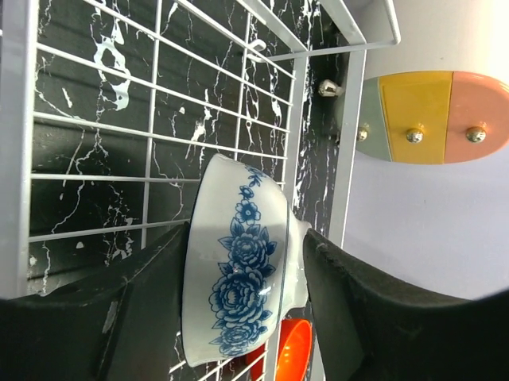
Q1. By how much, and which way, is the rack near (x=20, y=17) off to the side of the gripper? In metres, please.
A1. 0.047 metres to the left or so.

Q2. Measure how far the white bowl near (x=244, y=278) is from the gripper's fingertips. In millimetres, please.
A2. The fingertips are 23 millimetres from the white bowl near (x=244, y=278).

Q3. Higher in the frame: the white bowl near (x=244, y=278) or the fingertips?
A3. In the frame, the fingertips appear higher than the white bowl near (x=244, y=278).

